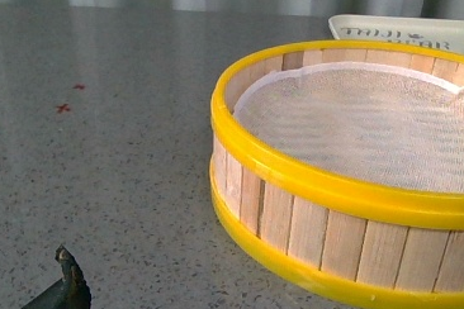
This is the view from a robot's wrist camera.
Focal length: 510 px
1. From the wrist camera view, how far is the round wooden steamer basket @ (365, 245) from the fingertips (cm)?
12.8 cm.
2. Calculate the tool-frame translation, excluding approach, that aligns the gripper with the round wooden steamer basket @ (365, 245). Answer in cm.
Right: 4.2 cm; down: 6.6 cm.
